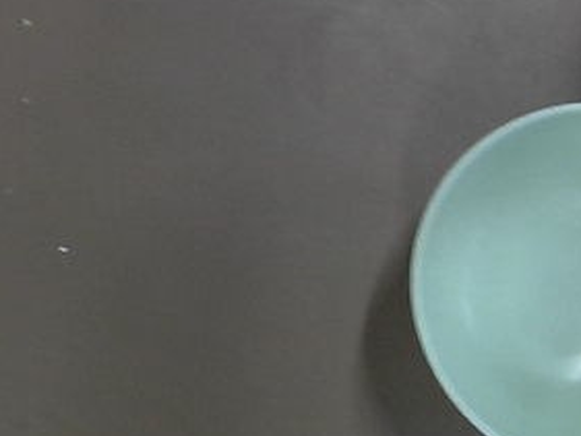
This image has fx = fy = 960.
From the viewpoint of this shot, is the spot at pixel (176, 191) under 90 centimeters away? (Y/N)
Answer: Y.
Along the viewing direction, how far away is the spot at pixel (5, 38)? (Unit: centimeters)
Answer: Around 40.9 centimeters.
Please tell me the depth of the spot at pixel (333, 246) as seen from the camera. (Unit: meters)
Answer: Around 0.402 meters.
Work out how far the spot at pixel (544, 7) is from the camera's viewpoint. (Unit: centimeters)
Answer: Around 41.4 centimeters.
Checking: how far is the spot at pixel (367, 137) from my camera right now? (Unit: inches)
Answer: Around 16.0 inches.
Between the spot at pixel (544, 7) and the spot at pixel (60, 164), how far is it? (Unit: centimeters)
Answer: Around 21.8 centimeters.
